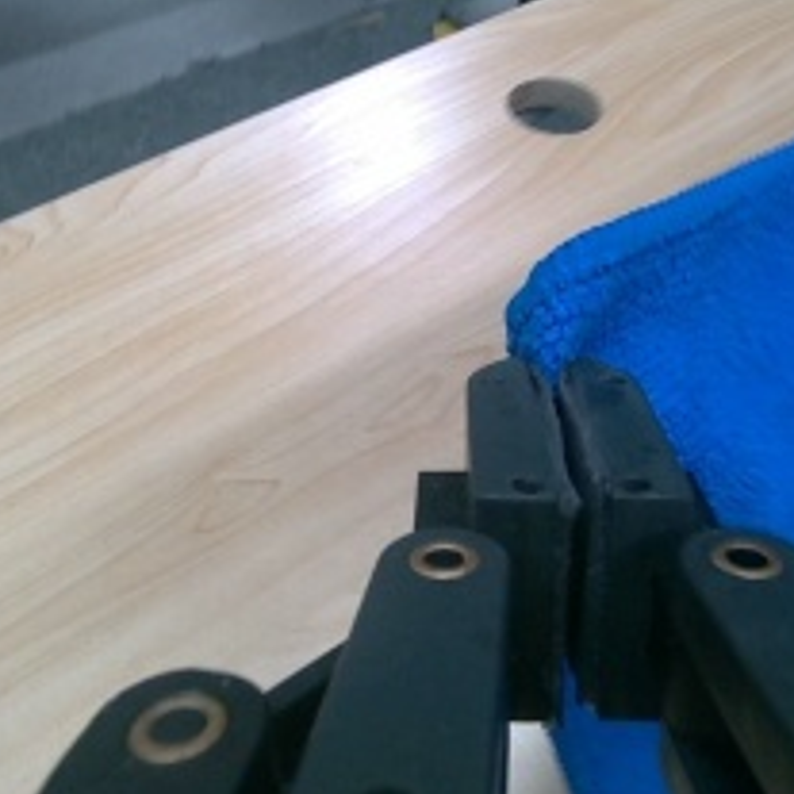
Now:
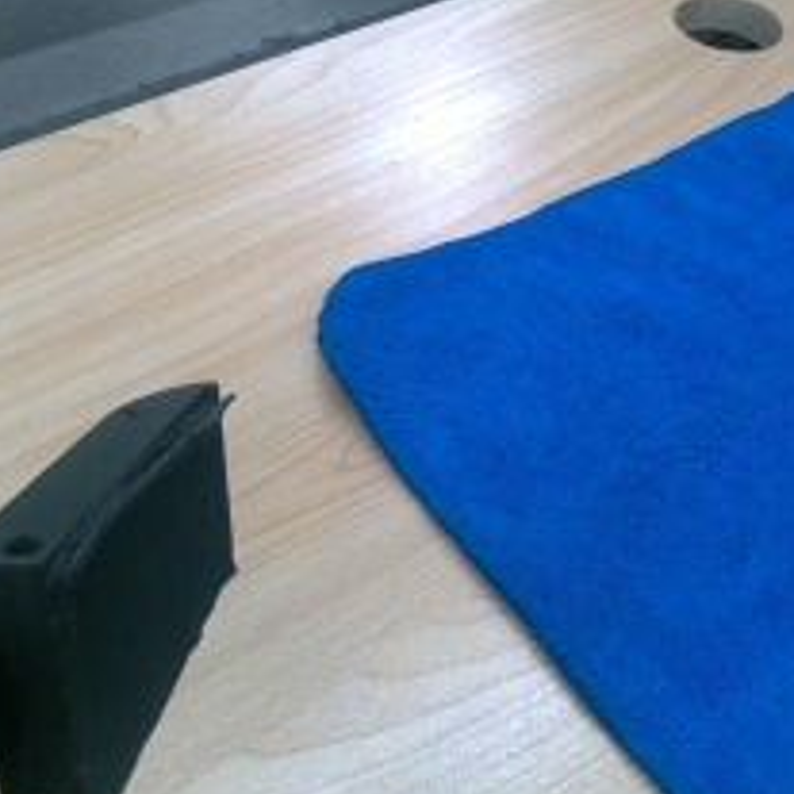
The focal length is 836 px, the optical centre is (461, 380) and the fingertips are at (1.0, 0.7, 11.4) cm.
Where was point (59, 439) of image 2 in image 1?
out of view
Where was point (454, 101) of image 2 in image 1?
[308, 195]
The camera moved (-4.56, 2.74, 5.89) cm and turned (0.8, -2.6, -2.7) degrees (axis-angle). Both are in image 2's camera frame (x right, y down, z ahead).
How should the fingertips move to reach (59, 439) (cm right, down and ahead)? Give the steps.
Same point in image 1: out of view, so can't triangulate
Depth ~ 22.7 cm
Right of the camera = (x - centre x) * depth / focal length = (59 - 461) * 22.7 / 836 = -10.9 cm
Down from the camera = (y - centre y) * depth / focal length = (439 - 380) * 22.7 / 836 = 1.6 cm
Offset = (right, down, depth) - fingertips = (-10.9, 1.6, 22.7) - (1.0, 0.7, 11.4) = (-11.9, 0.9, 11.3) cm
Would the fingertips close on that exact spot? no
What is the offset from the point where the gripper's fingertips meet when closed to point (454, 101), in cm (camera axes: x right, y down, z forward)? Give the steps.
Same point in image 1: (308, 195)
Lens distortion: small
Corrected for the turn = (308, 195) rotated by (-0.8, 2.6, 2.7) degrees = (356, 202)
Parallax in y = 202 - 101 = 101 px
Pixels from centre = 202 - 380 = -178 px
Depth = (focal length * move down - pixels from centre * move ahead) / parallax = (836 * 2.74 - (-178) * 5.89) / 101 = (2290.64 - (-1048.42)) / 101 = 3339.06 / 101 = 33.1 cm
Right of the camera = (x - centre x) * depth / focal length = (454 - 461) * 33.1 / 836 = -0.3 cm
Down from the camera = (y - centre y) * depth / focal length = (101 - 380) * 33.1 / 836 = -11.0 cm
Offset = (right, down, depth) - fingertips = (-0.3, -11.0, 33.1) - (1.0, 0.7, 11.4) = (-1.3, -11.7, 21.7) cm
Would the fingertips close on that exact spot? no
